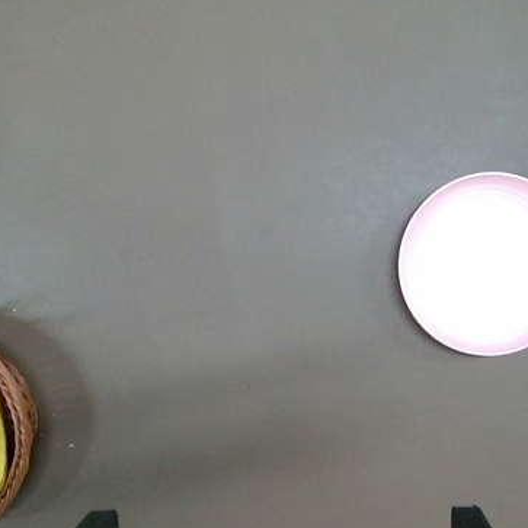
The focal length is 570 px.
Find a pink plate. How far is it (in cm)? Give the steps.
Pixel: (490, 265)
Edges: (490, 172), (490, 357)
Size in the image = 357 - 172 = 185 px
Physical size ≈ 19.8 cm
Distance from the camera = focal length × physical size / size in the image = 570 × 19.8 / 185 = 61.0 cm
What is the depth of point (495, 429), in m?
0.64
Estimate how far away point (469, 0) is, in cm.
60.0
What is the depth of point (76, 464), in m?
0.66
